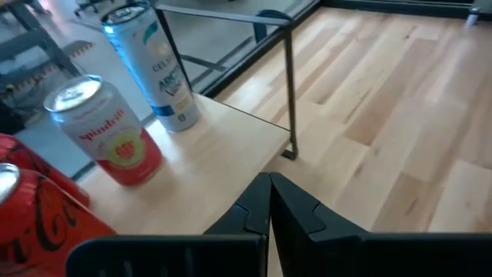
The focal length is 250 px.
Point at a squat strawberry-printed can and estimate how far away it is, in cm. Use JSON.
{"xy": [104, 130], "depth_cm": 23.7}
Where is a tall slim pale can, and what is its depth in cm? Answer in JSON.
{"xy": [157, 69], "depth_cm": 28.0}
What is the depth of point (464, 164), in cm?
28.3
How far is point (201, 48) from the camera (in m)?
2.630
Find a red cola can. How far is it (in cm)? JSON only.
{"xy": [30, 219], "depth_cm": 16.4}
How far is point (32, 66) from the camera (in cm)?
263.0
